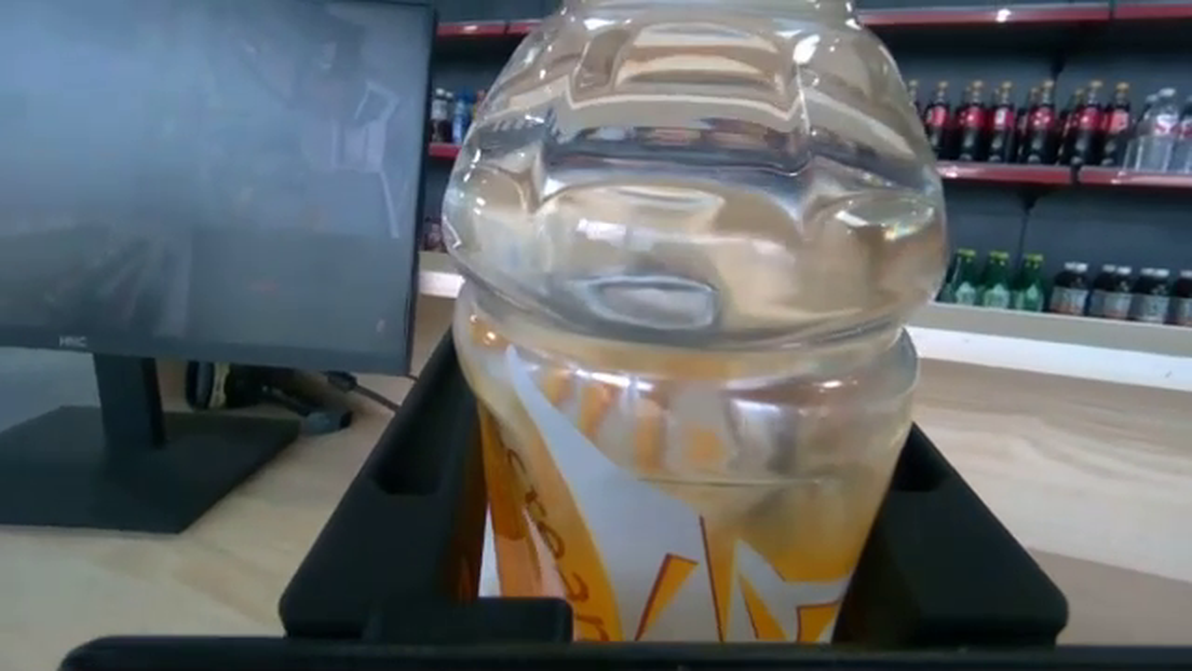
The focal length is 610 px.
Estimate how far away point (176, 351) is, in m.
0.455
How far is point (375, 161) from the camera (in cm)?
45.8
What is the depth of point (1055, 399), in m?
0.435
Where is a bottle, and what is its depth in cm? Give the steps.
Pixel: (1002, 122)
Opposite edges: (1000, 161), (1005, 82)
Span in pixels = √((1005 − 1000)² + (161 − 82)²) = 79 px
True span ≈ 19.7 cm
Depth = focal length × true span / span in pixels = 610 × 19.7 / 79 = 152.1 cm
